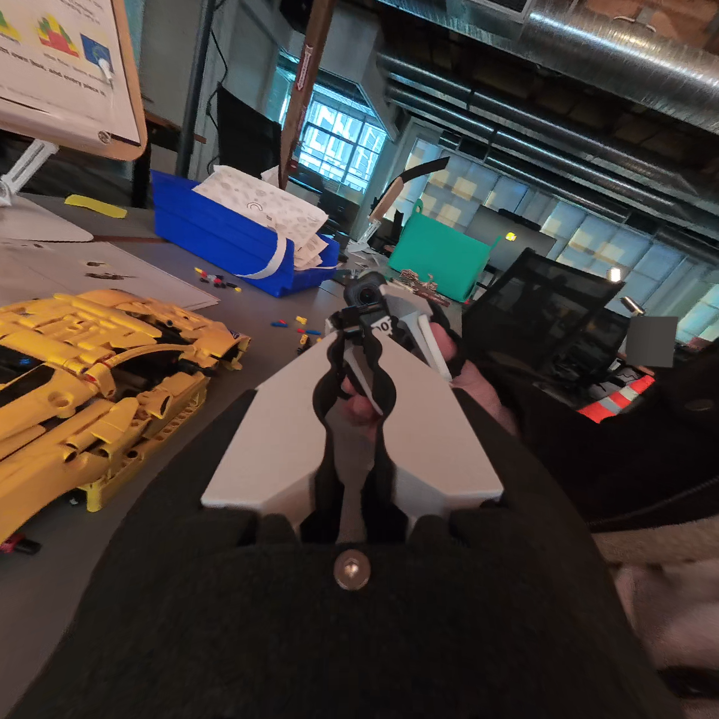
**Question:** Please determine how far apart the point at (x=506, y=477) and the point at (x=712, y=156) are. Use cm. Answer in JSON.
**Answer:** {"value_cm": 623}

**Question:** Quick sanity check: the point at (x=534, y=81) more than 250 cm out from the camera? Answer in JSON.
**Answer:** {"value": true}

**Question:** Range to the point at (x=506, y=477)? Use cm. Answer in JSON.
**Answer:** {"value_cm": 7}

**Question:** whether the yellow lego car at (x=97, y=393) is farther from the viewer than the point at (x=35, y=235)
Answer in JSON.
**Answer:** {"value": false}

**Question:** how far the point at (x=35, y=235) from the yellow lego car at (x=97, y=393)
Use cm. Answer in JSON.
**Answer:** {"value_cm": 37}

